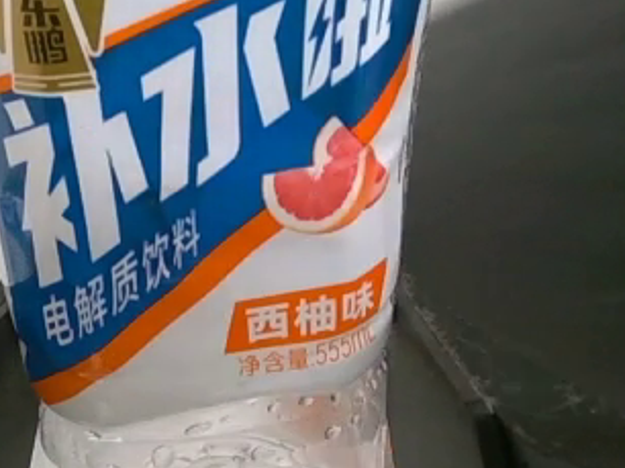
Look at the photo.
Prompt: which is nearer, the spot at [364, 74] or the spot at [331, 419]
Response: spot at [364, 74]

Prompt: Give the depth of the spot at [293, 90] relative to the camera. Give it in centimetres. A rough figure will do. Digits only.
Response: 10

Prompt: Where along the depth axis is the spot at [148, 389], counting from the camera, in centimetres? A rough figure will do. Digits only.
Response: 12

Prompt: Camera-to-blue-labelled bottle near [201, 172] range, in centimetres? A rough figure will do. Digits only.
Response: 10

Prompt: What is the distance between the camera and the spot at [66, 289], in centimetres? A rough figure will do. Digits only.
Response: 10

